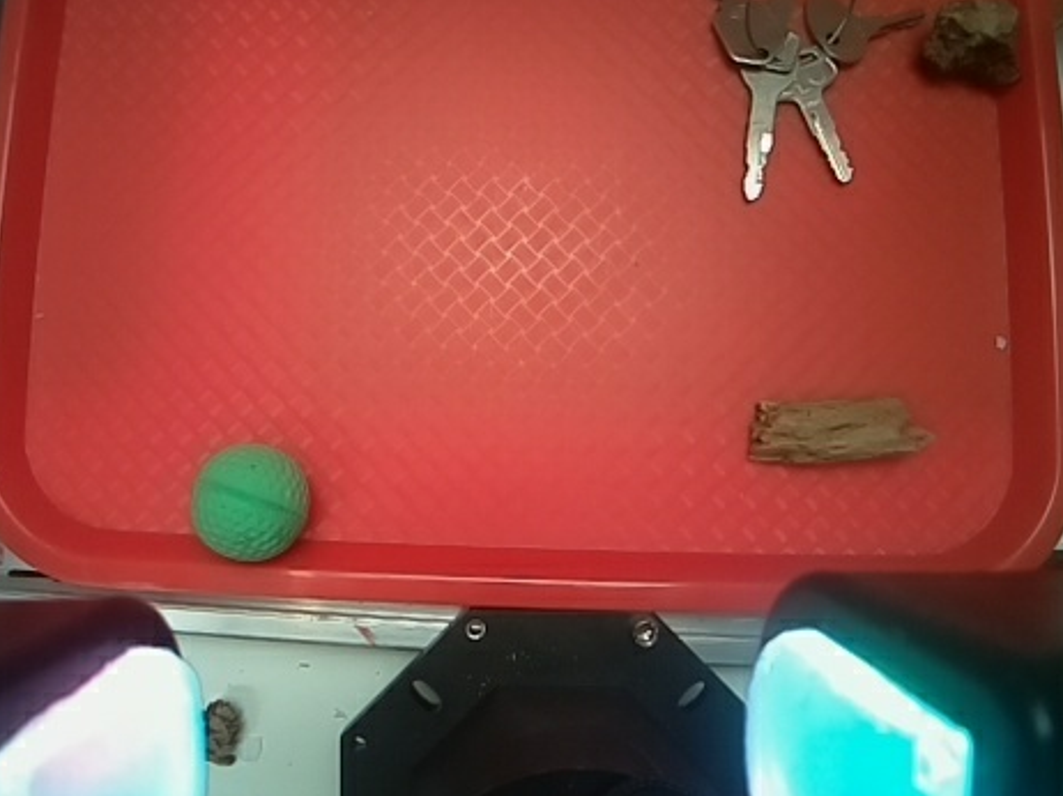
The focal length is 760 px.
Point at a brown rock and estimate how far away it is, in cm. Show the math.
Position in the image: (972, 40)
Edge pixels: (924, 39), (1018, 43)
Apparent size = √((1018 - 924)² + (43 - 39)²) = 94 px
Real size ≈ 3.4 cm
Depth = focal length × real size / apparent size = 760 × 3.4 / 94 = 27.5 cm
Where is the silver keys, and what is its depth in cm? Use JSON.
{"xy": [790, 54], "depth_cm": 29.1}
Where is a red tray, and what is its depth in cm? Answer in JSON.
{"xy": [440, 567], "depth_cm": 27.4}
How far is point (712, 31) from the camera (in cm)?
29.7
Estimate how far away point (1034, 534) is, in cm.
26.4
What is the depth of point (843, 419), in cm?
27.4
